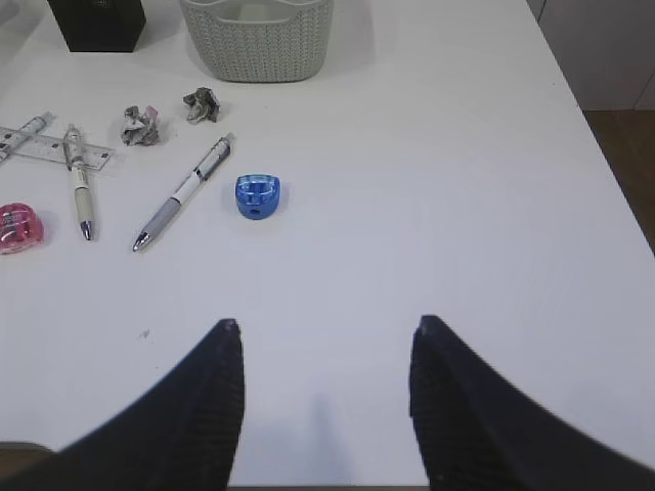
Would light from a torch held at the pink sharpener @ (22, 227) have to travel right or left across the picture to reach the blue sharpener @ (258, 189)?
right
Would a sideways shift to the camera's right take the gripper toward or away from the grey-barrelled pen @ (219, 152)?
away from
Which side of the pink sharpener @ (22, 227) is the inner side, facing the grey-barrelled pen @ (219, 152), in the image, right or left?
right
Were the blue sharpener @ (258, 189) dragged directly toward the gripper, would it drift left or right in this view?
right
